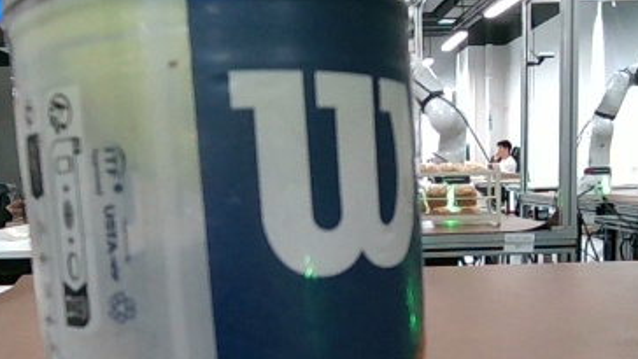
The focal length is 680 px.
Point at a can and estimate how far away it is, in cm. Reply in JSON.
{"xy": [216, 128], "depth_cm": 9.8}
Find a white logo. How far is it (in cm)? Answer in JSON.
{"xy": [314, 251], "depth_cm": 10.4}
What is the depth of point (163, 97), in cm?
9.7
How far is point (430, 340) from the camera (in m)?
0.710
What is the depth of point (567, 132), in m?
1.991
